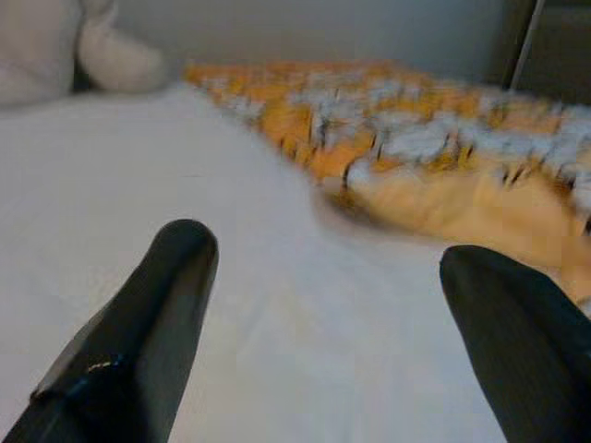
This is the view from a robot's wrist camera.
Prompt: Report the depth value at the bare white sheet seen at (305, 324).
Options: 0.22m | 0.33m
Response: 0.33m

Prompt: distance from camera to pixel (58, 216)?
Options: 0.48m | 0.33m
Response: 0.48m

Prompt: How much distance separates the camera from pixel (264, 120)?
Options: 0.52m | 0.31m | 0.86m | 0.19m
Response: 0.86m

